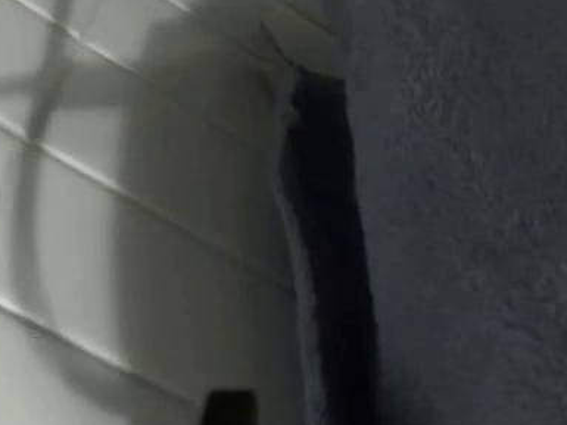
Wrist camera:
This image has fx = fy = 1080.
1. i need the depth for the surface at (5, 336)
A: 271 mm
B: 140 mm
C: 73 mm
A: 271 mm
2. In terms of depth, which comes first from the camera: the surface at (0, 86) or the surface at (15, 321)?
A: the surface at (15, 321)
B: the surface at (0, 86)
A: the surface at (15, 321)
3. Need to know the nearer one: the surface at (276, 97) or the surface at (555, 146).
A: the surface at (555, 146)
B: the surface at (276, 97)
A: the surface at (555, 146)
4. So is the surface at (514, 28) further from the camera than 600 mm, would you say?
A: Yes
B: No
B: No
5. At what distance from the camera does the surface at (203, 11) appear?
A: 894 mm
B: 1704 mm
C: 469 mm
C: 469 mm
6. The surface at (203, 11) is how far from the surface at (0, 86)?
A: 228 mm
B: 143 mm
B: 143 mm
